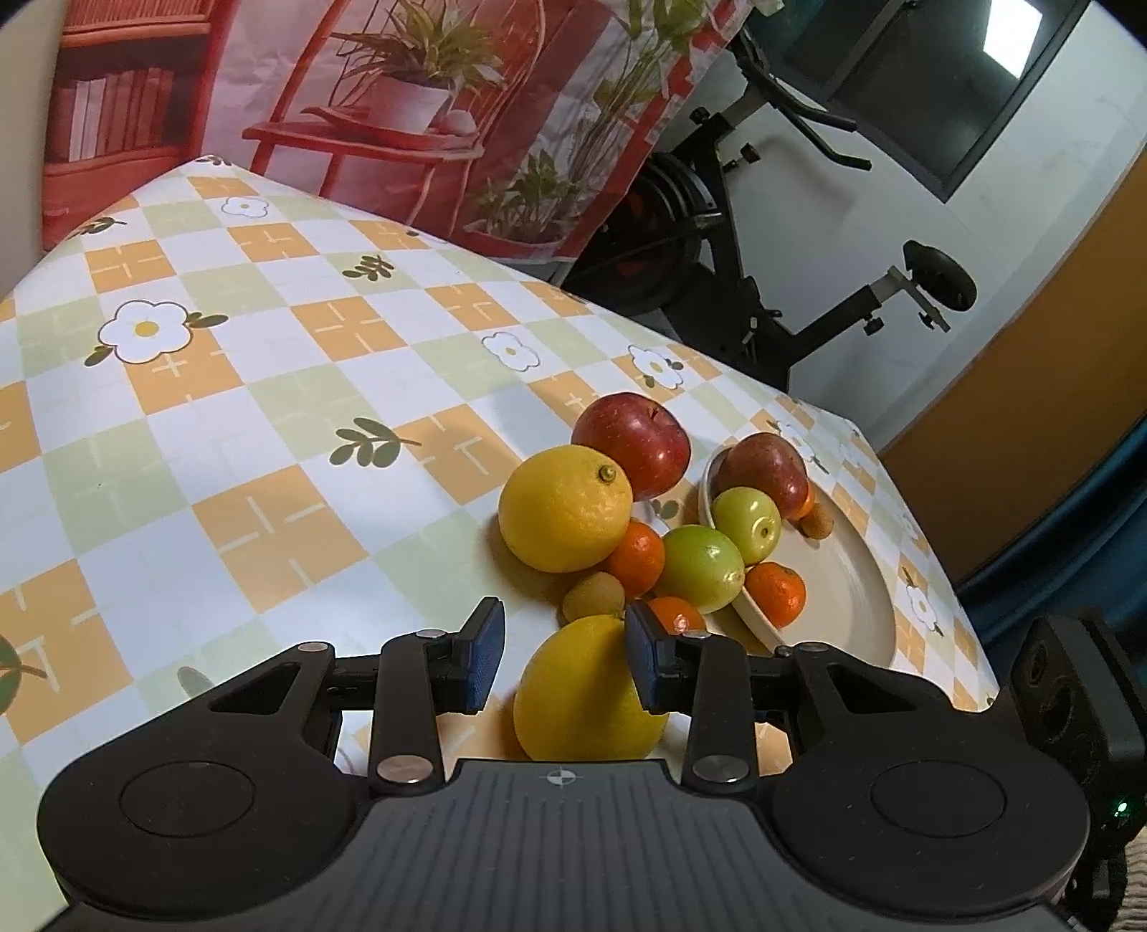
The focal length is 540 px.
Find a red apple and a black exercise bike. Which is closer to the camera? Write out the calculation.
Red apple: pixel (635, 445), depth ≈ 26.5 cm
Black exercise bike: pixel (722, 227), depth ≈ 121.0 cm
Depths: 26.5 < 121.0
Closer to the camera: red apple
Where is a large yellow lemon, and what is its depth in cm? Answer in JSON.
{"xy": [585, 696], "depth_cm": 14.9}
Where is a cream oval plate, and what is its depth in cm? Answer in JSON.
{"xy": [846, 581], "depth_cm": 38.0}
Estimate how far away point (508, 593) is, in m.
0.233
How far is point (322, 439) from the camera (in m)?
0.234
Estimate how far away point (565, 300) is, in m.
0.465
